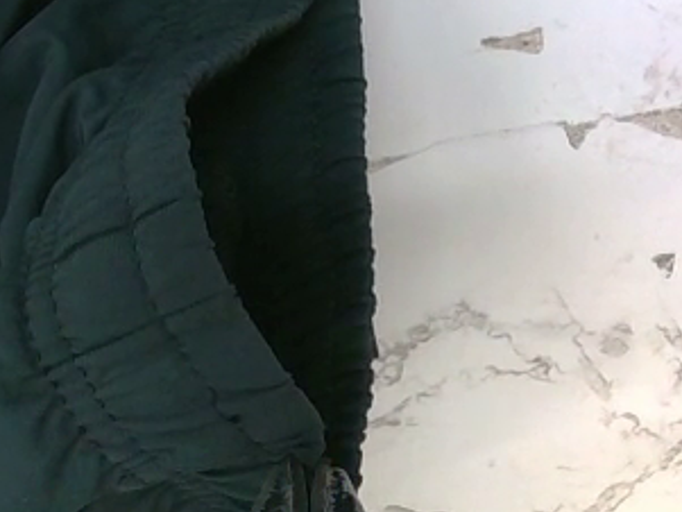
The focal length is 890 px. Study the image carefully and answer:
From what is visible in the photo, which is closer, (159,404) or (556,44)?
(159,404)

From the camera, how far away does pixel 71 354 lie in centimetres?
17.5

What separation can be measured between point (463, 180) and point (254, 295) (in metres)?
0.10

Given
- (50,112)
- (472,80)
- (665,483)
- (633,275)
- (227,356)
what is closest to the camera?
(227,356)

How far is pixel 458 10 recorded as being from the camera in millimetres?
273

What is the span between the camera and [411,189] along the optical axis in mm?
282

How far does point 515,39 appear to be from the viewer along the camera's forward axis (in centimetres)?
28.0

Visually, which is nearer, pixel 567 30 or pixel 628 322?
pixel 567 30

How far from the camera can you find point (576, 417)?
0.32 m

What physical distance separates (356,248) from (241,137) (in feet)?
0.14

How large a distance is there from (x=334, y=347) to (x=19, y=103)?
3.93 inches

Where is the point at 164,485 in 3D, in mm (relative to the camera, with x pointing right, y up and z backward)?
(-37, -48, -181)

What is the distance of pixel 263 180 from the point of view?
234 mm

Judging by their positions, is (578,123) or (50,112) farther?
(578,123)

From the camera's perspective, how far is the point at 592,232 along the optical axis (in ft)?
1.00

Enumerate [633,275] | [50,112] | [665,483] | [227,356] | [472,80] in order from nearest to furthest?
[227,356] < [50,112] < [472,80] < [633,275] < [665,483]

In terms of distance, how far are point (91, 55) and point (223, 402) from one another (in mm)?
110

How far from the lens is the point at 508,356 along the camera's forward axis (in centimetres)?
30.7

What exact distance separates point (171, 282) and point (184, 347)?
0.042ft

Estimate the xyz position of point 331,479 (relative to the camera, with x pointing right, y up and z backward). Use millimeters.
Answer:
(-1, -34, -132)

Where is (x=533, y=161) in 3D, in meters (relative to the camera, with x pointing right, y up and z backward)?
(0.062, 0.029, -0.292)

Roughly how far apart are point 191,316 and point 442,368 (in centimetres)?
15.0

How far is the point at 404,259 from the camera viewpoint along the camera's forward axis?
0.29 metres
